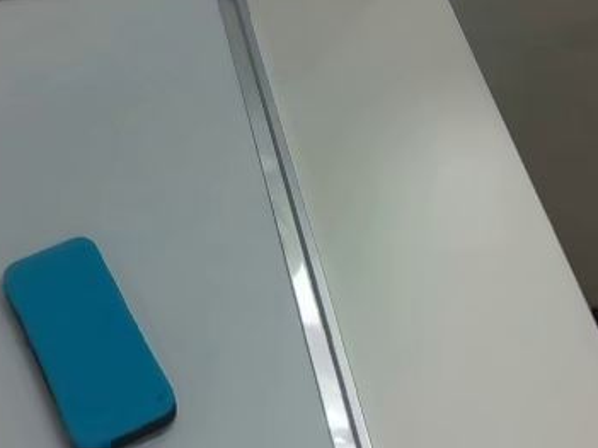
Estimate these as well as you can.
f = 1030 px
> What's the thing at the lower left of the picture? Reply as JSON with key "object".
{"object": "blue rounded rectangular item with a dark underside"}
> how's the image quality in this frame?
A bit soft and grainy
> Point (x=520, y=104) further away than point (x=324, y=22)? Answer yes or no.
yes
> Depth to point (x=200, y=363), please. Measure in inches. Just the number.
20.4
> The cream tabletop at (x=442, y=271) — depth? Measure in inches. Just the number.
21.8
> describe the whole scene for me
The view looks down on pale, smooth surfaces, greyish on the left and cream on the right, with a shiny metallic strip running between them. A blue rounded block-like item lies on the greyish side. A darker area shows past the edge at the upper right.
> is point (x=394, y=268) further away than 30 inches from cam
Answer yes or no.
no
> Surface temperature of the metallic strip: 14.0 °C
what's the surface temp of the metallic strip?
The metallic strip's surface temperature is 14.0 °C.
